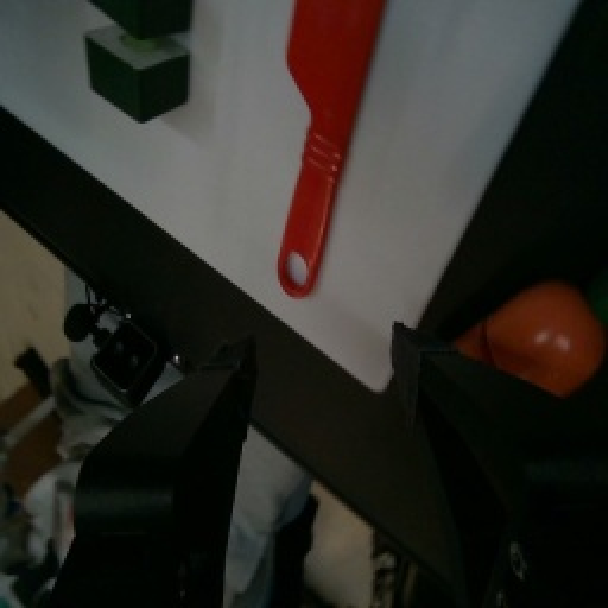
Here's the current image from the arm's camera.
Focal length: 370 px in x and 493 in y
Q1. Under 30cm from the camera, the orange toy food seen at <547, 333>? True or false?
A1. true

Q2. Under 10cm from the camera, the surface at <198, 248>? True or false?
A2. false

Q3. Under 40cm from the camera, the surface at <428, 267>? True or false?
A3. true

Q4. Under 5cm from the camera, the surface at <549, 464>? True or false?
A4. false

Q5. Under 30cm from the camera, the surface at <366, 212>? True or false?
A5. true

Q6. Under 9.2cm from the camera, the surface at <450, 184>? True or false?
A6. false

